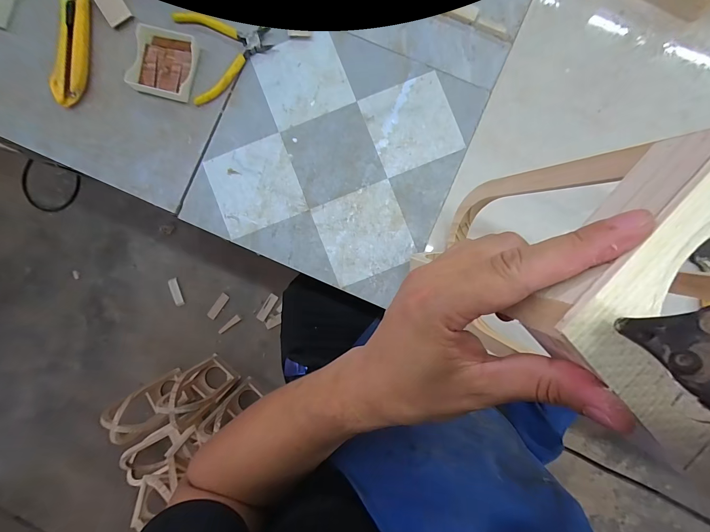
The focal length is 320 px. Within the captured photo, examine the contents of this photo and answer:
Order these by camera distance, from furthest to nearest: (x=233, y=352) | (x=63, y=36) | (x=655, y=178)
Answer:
(x=233, y=352), (x=63, y=36), (x=655, y=178)

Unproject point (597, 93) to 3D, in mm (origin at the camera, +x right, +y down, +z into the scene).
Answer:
(300, -213, 391)

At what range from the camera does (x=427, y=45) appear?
0.396 meters

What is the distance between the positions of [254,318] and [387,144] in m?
0.866

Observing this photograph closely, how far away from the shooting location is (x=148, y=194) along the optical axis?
392 mm

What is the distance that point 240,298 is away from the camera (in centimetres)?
108.0

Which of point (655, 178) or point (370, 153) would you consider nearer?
point (655, 178)

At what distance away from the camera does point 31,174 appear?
44.33 inches

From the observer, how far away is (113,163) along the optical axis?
0.392m

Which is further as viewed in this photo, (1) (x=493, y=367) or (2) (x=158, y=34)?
(2) (x=158, y=34)

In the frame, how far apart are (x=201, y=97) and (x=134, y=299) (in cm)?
92.4

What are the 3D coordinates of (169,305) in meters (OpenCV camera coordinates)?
(-0.633, 0.135, 1.081)

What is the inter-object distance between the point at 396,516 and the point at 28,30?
0.681 meters

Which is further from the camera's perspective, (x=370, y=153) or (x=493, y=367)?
(x=370, y=153)

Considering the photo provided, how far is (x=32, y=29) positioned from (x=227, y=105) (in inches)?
11.09

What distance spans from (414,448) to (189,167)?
0.400 metres

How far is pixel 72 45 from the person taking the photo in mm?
383

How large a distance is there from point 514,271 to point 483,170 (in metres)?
0.294

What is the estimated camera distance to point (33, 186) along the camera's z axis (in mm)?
1107

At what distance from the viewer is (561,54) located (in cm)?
39.4

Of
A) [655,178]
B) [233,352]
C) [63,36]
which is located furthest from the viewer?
[233,352]

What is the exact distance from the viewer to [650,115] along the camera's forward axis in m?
0.380

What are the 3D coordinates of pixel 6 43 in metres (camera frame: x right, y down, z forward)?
(-0.432, -0.276, 0.392)
